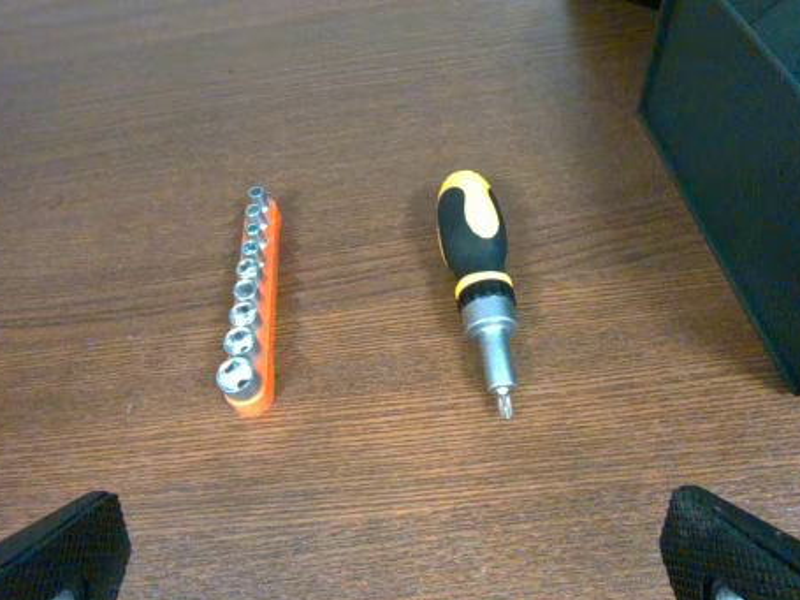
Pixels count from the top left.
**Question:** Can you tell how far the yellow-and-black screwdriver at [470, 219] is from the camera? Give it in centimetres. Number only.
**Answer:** 24.8

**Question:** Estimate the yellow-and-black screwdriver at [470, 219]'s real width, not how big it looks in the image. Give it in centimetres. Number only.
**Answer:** 2.3

